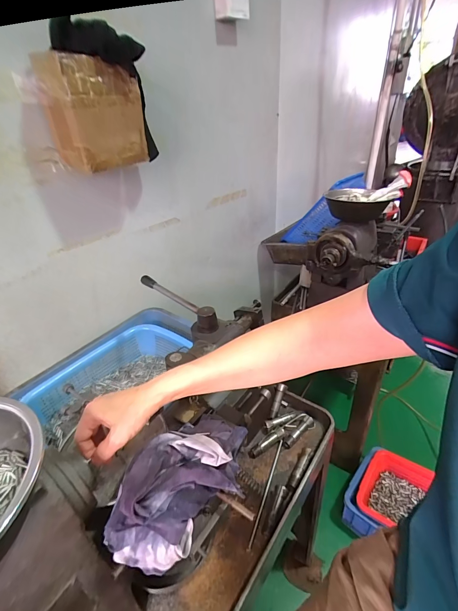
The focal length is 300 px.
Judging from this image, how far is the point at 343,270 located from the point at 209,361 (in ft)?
1.88

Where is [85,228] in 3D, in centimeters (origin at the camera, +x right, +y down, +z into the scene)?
(-33.5, -18.0, 70.2)

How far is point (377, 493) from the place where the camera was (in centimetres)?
102.6

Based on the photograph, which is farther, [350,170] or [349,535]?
[350,170]

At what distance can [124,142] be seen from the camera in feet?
1.96

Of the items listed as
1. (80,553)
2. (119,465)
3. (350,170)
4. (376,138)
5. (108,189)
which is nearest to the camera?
(80,553)

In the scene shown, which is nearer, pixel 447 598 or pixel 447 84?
pixel 447 598

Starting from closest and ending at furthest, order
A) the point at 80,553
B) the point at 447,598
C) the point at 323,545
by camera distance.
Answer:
1. the point at 447,598
2. the point at 80,553
3. the point at 323,545

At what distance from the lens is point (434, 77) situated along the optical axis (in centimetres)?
128.1

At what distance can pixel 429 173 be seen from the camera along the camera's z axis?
1671mm

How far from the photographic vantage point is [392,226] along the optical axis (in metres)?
0.95

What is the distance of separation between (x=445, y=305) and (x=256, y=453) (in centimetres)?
46.1

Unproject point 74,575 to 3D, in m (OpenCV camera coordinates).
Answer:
(-0.157, 0.274, 0.306)

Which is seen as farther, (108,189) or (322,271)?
(322,271)

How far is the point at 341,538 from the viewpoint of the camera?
1002mm

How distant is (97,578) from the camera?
0.33m

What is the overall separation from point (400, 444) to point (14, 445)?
1274 millimetres

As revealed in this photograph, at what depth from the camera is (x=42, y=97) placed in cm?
53.5

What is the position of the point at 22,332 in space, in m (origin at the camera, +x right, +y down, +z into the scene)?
(-0.461, 0.059, 0.672)

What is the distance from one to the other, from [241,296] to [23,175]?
0.74 meters

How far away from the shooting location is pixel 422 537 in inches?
10.71

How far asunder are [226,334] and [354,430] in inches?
34.53

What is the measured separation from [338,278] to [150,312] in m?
0.52
